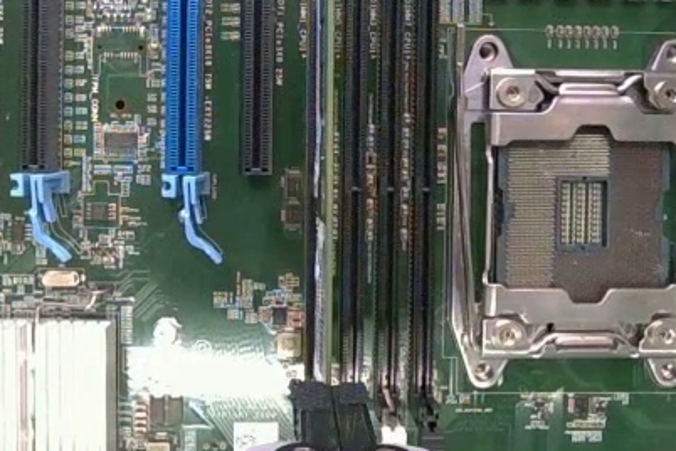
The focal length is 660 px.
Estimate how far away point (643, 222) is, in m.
0.193
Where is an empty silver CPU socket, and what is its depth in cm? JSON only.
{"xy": [586, 209], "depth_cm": 19.3}
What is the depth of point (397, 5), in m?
0.192
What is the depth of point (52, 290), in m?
0.192
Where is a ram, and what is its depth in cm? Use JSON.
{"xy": [330, 167], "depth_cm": 18.3}
